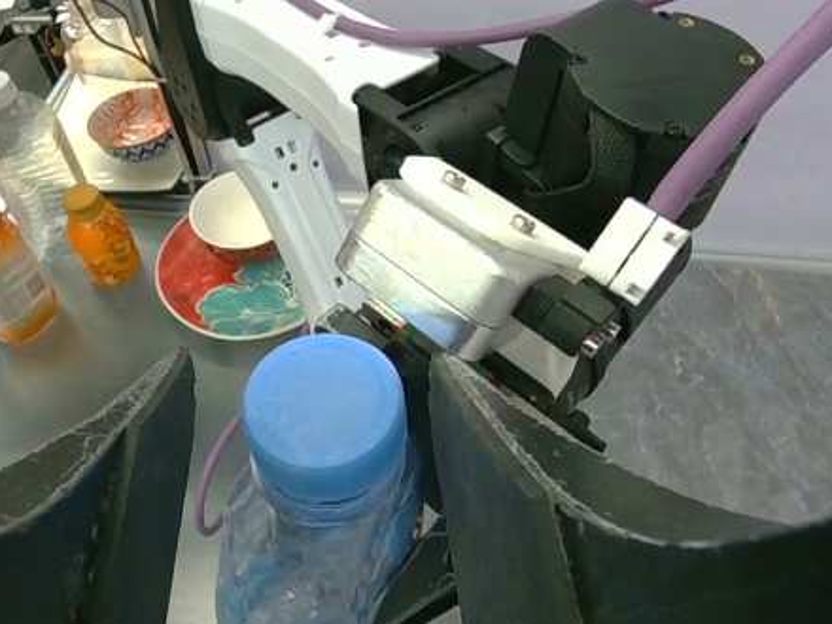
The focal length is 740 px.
gripper aperture needed for the blue cap at column 326, row 405? Answer in a sentence.
Answer:
The estimated width of the blue cap at column 326, row 405 is 3 cm.
